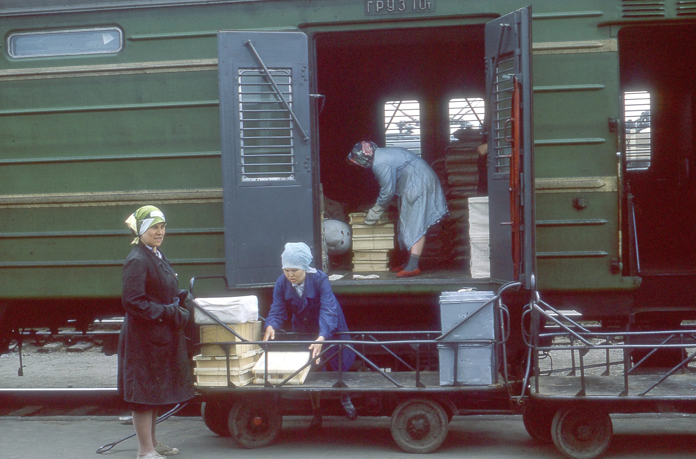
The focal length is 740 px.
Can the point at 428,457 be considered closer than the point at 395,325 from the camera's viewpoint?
Yes

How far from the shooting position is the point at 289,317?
529 cm

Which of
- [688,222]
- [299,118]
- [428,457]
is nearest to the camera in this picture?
[428,457]

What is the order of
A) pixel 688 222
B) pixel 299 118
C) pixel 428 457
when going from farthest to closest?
pixel 688 222 > pixel 299 118 > pixel 428 457

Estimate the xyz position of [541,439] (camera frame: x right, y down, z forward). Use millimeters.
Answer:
(1260, 1365, 4824)

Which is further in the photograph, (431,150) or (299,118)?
(431,150)

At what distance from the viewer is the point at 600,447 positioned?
4.41 meters

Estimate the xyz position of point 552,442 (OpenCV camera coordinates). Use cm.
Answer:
(134, 140, 486)

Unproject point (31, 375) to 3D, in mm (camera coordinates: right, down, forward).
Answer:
(-3331, 1538, 7801)

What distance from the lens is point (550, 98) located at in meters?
5.27

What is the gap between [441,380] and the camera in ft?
15.2

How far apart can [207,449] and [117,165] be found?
7.32 feet

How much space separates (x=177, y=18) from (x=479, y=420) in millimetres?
3771

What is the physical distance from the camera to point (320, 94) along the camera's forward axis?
8359mm

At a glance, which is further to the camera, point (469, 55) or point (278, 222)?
point (469, 55)

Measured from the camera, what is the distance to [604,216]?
5258mm

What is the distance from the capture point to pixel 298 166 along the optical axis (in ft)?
17.8

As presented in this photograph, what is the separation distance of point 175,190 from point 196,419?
1807 millimetres

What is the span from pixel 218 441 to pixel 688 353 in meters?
4.62

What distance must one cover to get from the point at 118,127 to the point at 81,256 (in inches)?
40.3

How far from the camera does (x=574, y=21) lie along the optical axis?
5.28 metres

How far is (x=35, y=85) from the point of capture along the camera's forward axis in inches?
225

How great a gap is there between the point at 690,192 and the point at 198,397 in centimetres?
569
